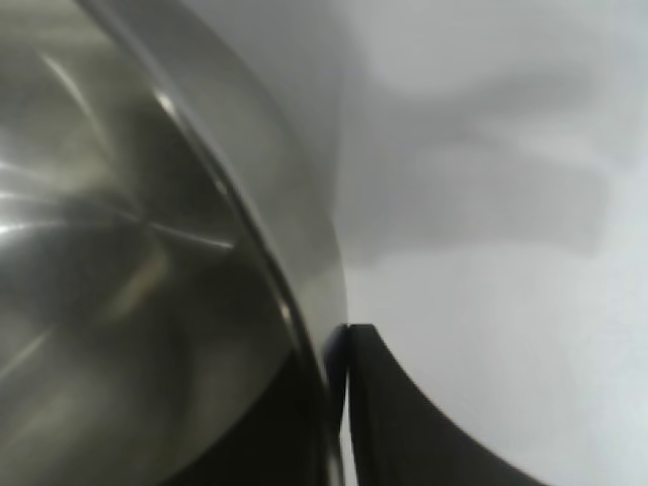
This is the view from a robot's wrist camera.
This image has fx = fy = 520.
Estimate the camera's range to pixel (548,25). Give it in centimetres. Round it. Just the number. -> 14
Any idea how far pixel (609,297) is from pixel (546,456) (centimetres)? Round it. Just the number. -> 6
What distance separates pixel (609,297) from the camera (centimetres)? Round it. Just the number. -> 15
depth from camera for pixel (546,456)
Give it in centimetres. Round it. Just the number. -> 17
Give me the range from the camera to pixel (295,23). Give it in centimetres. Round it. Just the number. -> 16
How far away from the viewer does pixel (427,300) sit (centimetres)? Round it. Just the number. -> 17
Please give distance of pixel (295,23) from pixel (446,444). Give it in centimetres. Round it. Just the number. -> 13
